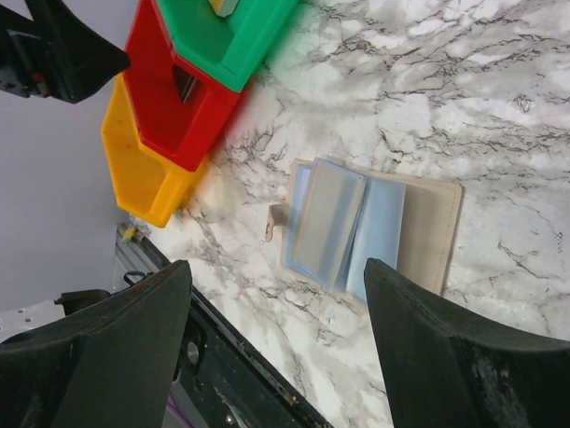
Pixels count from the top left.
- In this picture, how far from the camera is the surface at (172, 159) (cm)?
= 42.5
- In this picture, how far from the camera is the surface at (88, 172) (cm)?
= 69.2
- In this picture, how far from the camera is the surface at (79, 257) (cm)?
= 73.4
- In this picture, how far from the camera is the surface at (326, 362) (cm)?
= 31.2
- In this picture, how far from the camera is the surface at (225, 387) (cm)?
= 44.0
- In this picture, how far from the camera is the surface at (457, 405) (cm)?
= 6.7
